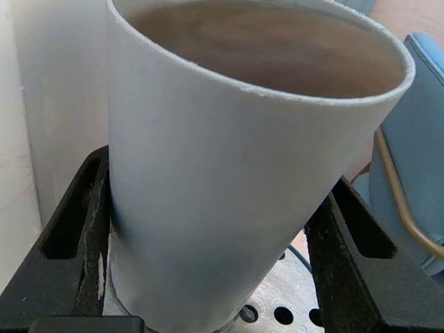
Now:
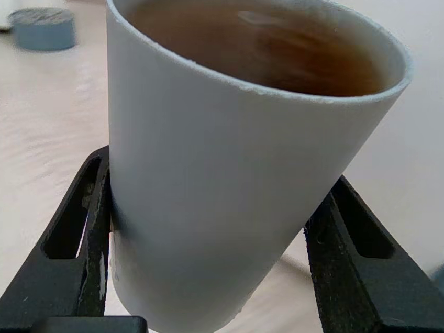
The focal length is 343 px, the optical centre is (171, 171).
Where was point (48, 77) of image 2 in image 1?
out of view
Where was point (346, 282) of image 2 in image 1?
on the gripper
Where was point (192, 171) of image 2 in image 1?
moved
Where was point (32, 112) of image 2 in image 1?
out of view
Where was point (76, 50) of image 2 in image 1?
out of view
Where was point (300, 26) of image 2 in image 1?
moved
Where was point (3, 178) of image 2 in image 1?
out of view
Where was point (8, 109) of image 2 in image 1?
out of view
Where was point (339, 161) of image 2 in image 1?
on the gripper
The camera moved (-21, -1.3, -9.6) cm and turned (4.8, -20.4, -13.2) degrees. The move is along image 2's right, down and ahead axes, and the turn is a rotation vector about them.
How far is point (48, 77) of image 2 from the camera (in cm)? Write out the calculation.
In image 1: out of view, so can't triangulate
Estimated depth ≈ 54.7 cm
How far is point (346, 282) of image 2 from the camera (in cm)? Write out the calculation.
In image 1: it moves with the camera, so can't triangulate
Estimated depth ≈ 7.3 cm
